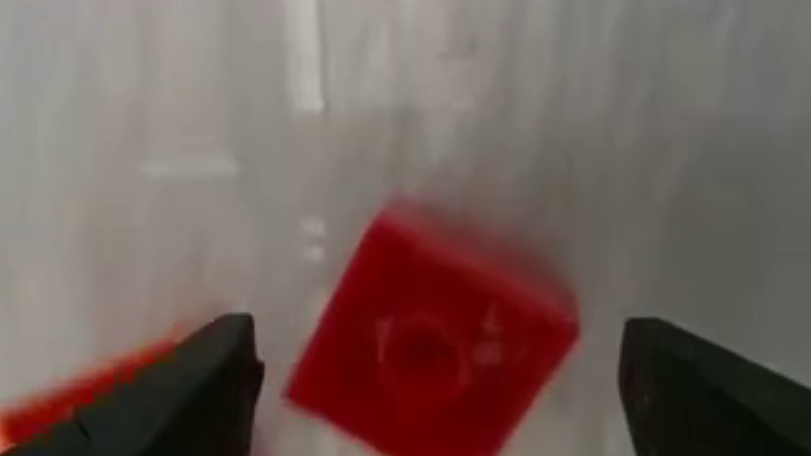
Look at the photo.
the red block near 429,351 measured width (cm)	3.3
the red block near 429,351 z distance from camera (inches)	4.6
